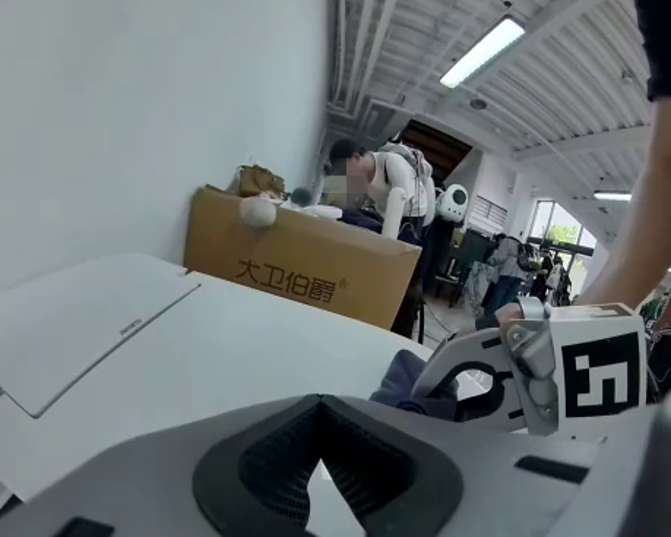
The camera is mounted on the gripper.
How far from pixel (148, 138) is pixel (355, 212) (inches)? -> Approximately 29.5 inches.
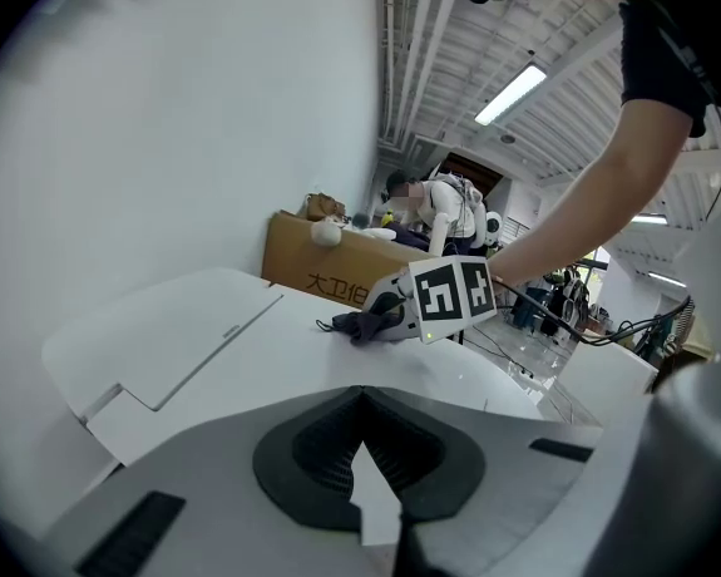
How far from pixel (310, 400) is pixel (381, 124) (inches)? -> Approximately 156.7 inches.
